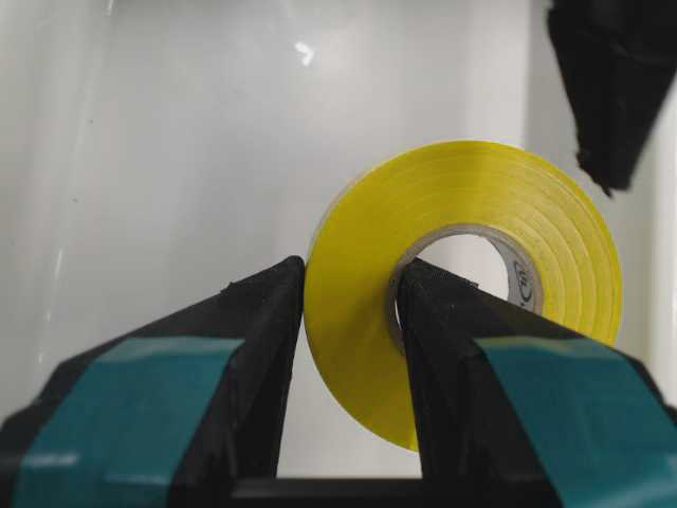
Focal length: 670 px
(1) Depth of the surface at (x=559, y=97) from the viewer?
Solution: About 22.9 cm
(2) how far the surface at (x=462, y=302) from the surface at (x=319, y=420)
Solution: About 12.0 cm
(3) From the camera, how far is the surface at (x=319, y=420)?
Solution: About 21.7 cm
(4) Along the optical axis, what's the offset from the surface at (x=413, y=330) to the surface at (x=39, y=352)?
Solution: About 10.8 cm
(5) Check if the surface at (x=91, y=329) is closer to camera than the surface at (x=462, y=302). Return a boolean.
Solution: False
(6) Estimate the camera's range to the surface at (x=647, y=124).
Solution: About 11.3 cm
